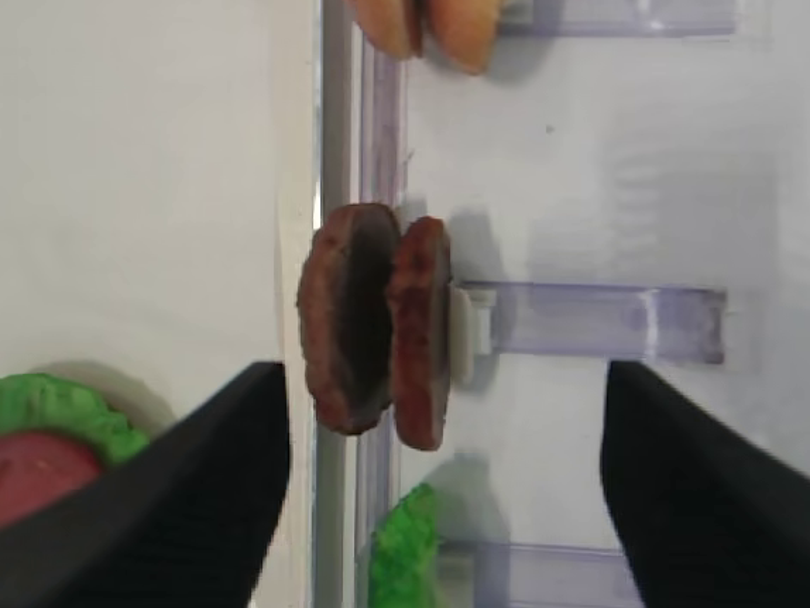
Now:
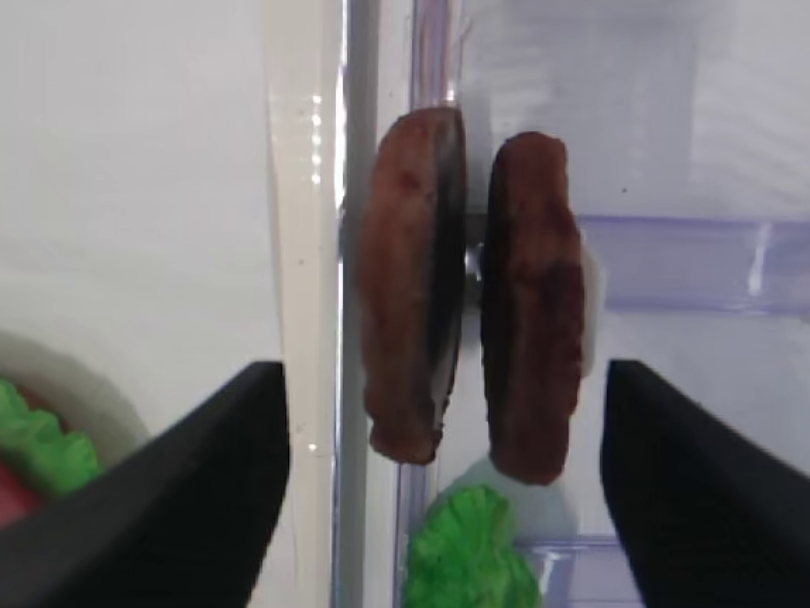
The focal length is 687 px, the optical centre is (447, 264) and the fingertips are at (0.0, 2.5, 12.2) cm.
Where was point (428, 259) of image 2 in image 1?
[341, 288]
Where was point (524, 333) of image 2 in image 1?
[395, 331]
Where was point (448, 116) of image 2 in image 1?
[372, 208]
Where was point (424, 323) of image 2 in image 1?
[336, 326]
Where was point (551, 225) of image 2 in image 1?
[414, 266]
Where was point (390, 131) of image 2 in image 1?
[328, 215]
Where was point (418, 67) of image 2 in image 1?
[376, 181]
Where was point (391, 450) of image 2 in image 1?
[325, 419]
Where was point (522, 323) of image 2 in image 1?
[394, 325]
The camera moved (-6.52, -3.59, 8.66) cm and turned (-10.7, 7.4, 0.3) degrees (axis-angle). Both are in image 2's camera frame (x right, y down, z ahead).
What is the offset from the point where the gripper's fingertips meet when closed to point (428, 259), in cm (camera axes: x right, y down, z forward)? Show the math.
In image 1: (341, 288)
Lens distortion: small
Corrected for the turn = (341, 288) rotated by (10.7, -7.4, -0.3) degrees = (246, 158)
Parallax in x = 246 − 428 = -182 px
Pixels from centre = 246 − 447 = -201 px
Depth = (focal length × move right − pixels from centre × move ahead) / parallax = (687 × (-6.52) − (-201) × 8.66) / (-182) = (-4479.24 − (-1740.66)) / (-182) = -2738.58 / (-182) = 15.0 cm
Right of the camera = (x − centre x) × depth / focal length = (428 − 447) × 15.0 / 687 = -0.4 cm
Down from the camera = (y − centre y) × depth / focal length = (259 − 264) × 15.0 / 687 = -0.1 cm
Offset = (right, down, depth) − fingertips = (-0.4, -0.1, 15.0) − (0.0, 2.5, 12.2) = (-0.4, -2.6, 2.8) cm
If I closed now, would that point be between the fingertips? no
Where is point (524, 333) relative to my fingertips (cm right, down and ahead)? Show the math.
In image 1: (395, 331)
Lens distortion: small
Corrected for the turn = (395, 331) rotated by (10.7, -7.4, -0.3) degrees = (304, 203)
Parallax in x = 304 − 524 = -220 px
Pixels from centre = 304 − 447 = -143 px
Depth = (focal length × move right − pixels from centre × move ahead) / parallax = (687 × (-6.52) − (-143) × 8.66) / (-220) = (-4479.24 − (-1238.38)) / (-220) = -3240.86 / (-220) = 14.7 cm
Right of the camera = (x − centre x) × depth / focal length = (524 − 447) × 14.7 / 687 = 1.6 cm
Down from the camera = (y − centre y) × depth / focal length = (333 − 264) × 14.7 / 687 = 1.5 cm
Offset = (right, down, depth) − fingertips = (1.6, 1.5, 14.7) − (0.0, 2.5, 12.2) = (1.6, -1.0, 2.5) cm
If I closed now, would that point be between the fingertips? no
